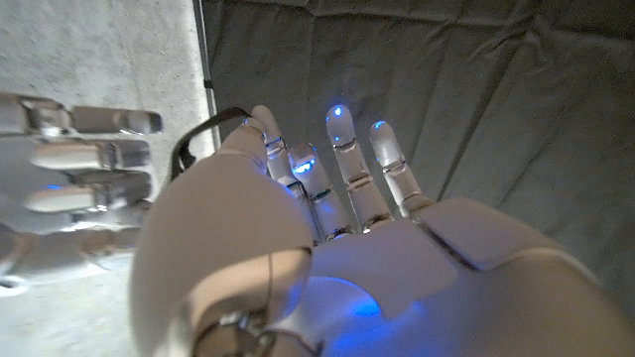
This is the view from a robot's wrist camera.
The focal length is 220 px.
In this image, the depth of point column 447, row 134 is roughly 457 mm.
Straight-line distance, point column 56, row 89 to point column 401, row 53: 739 mm.
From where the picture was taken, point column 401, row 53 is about 447 mm away.
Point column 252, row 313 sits 48 mm from the camera.
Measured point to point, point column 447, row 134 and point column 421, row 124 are 55 mm apart.
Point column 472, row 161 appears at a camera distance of 452 mm.
